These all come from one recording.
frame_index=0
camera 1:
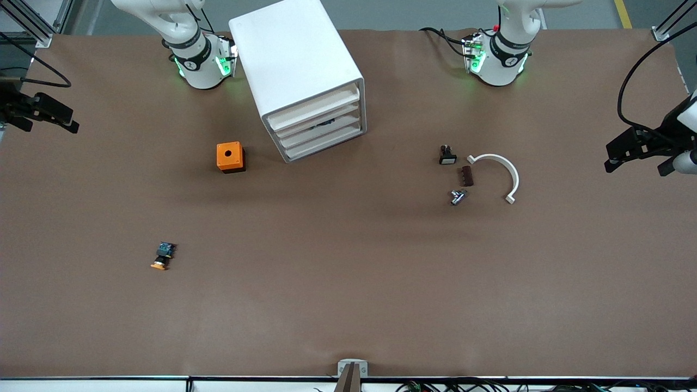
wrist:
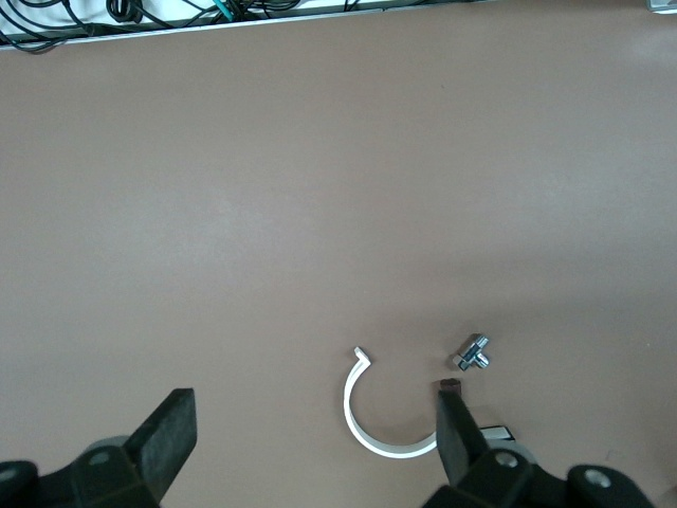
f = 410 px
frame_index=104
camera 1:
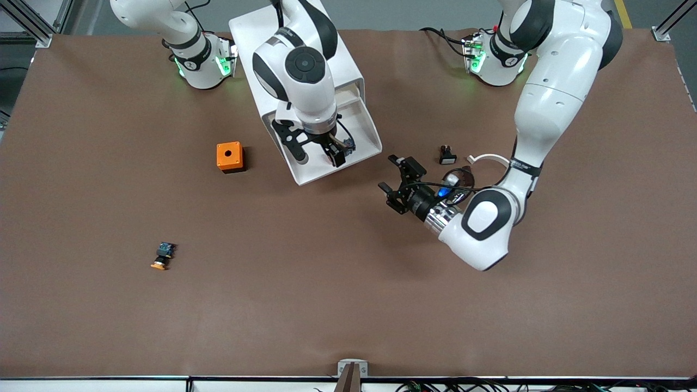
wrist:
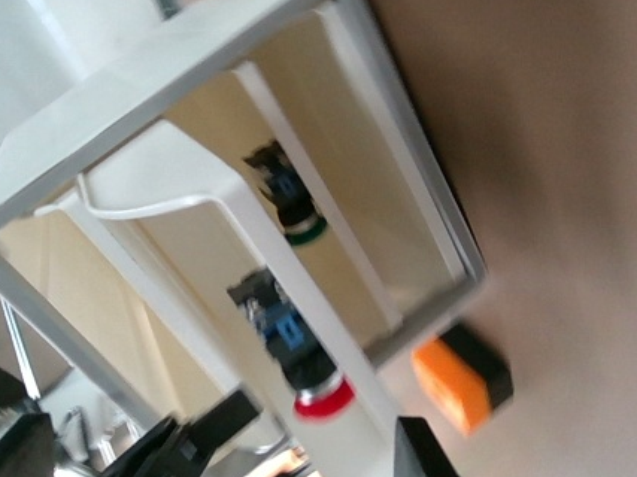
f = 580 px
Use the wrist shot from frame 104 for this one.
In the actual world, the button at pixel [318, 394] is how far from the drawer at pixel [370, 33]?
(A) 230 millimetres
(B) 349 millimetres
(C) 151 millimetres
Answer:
A
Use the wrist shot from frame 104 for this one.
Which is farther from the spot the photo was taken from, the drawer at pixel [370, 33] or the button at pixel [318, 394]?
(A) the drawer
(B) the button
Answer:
A
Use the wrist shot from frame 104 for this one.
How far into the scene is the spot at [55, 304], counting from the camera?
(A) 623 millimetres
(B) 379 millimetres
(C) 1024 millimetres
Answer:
B
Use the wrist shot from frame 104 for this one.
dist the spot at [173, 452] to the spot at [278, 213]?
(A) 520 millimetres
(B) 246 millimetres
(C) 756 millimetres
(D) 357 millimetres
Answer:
B
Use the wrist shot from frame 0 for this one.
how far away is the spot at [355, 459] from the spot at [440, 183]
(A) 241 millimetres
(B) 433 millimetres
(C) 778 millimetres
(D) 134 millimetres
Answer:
B
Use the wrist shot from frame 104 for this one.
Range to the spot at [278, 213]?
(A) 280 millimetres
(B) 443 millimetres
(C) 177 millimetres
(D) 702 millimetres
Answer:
B
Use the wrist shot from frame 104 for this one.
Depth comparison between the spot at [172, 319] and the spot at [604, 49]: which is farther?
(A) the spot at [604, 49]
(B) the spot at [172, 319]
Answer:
B
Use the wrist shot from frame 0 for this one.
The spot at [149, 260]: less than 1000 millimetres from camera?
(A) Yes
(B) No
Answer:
A
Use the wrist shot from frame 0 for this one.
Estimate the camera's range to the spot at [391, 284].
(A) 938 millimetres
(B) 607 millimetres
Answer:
B
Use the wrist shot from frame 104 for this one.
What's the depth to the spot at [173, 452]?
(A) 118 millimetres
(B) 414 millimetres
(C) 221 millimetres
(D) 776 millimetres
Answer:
C
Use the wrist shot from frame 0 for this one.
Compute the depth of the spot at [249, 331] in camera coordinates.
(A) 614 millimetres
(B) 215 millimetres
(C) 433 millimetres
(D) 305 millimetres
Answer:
A
